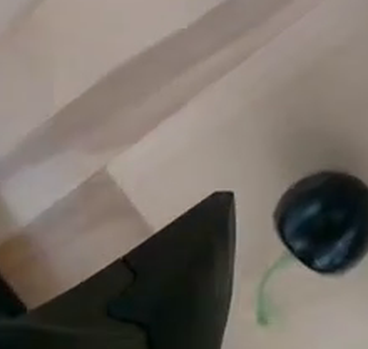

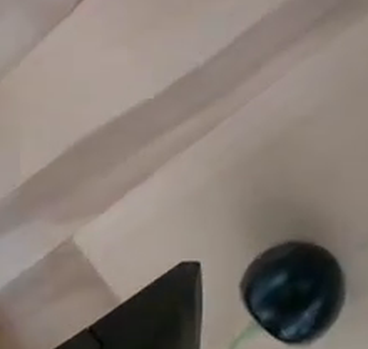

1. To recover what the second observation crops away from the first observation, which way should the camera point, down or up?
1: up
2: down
2: down
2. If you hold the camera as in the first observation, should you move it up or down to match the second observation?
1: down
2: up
2: up
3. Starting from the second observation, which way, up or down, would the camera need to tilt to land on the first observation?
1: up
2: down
2: down
